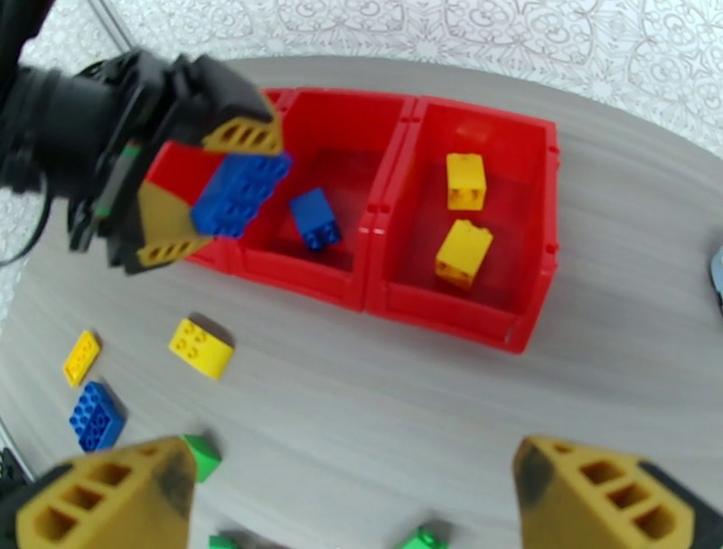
[request] If you rotated the image a half turn, which side of the small green square plastic brick at (207,456) would the yellow brick at (460,255) be on, left or right?
1. right 2. left
[reply] 2.
[request] Looking from the bottom of the picture upward, is the small green square plastic brick at (207,456) seen later than the yellow brick at (460,255)?
1. yes 2. no
[reply] 2.
[request] If I put my fingers on the left side of the blue brick at (96,422), from the camera's view, are they between the blue brick at (96,422) and the small green square plastic brick at (207,456)?
1. no 2. yes
[reply] 1.
[request] Viewed from the camera, which direction does the blue lego at (314,219) move if it trades places with the blue brick at (96,422): right or left?
1. left 2. right
[reply] 1.
